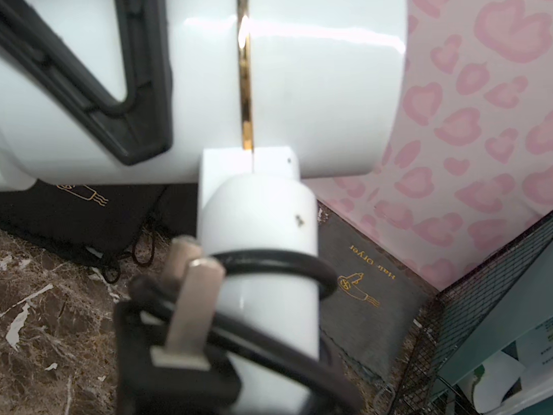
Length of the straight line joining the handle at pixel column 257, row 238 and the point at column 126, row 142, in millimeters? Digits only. 43
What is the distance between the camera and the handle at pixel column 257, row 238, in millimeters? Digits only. 81
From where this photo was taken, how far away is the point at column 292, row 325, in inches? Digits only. 2.9
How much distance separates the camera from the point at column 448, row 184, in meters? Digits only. 0.657
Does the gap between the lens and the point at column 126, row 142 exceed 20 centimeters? no
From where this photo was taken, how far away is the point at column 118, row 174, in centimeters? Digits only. 10.4
